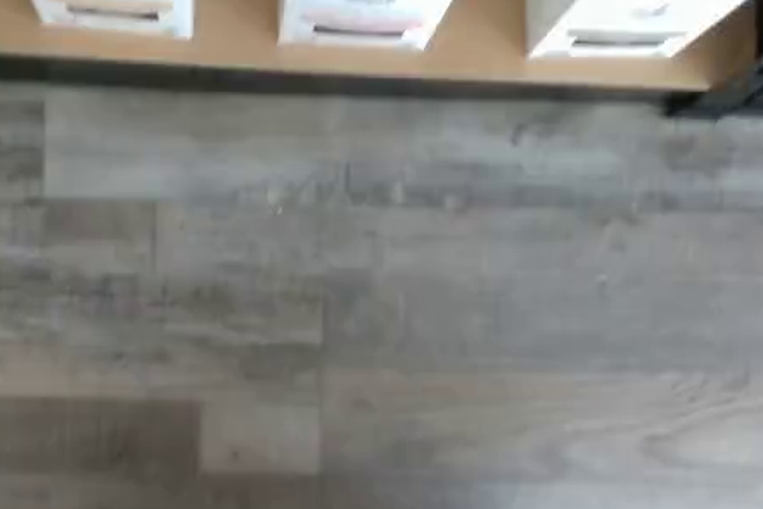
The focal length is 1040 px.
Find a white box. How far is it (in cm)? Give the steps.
Pixel: (592, 4)
Opposite edges: (526, 5), (737, 5)
Size in pixels = 737 − 526 = 211 px
Actual size ≈ 16.0 cm
Depth = focal length × actual size / size in pixels = 1040 × 16.0 / 211 = 78.9 cm
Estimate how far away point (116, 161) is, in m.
0.91
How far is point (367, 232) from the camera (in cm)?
92.1
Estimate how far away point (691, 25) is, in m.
0.79
